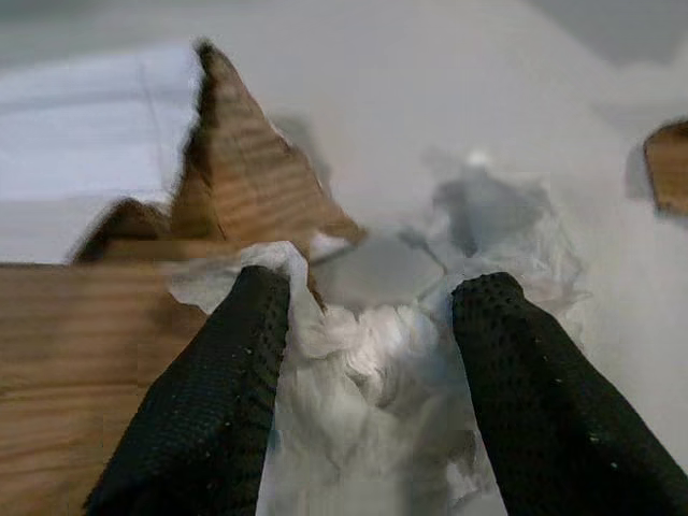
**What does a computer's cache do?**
It keeps frequently used data close at hand so it can be accessed faster.

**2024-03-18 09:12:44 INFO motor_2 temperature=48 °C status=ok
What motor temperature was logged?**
48 °C

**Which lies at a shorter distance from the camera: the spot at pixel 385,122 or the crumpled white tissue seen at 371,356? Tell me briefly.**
Going with the crumpled white tissue seen at 371,356.

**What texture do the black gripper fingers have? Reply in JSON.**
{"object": "gripper fingers", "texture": "dimpled"}

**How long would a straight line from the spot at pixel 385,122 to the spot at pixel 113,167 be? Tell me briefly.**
The distance is about 8.2 centimetres.

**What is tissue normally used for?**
Wiping or cleaning up

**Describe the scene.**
Two black gripper fingers reach in from the bottom of the view, around a crumpled, thin white material. Torn brown pieces that look like cardboard lie to the left, with a flat white piece at the upper left. Another small brown piece sits at the right edge, and the surface beneath is pale grey.

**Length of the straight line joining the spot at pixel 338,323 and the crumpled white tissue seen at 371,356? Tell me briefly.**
1.2 centimetres or so.

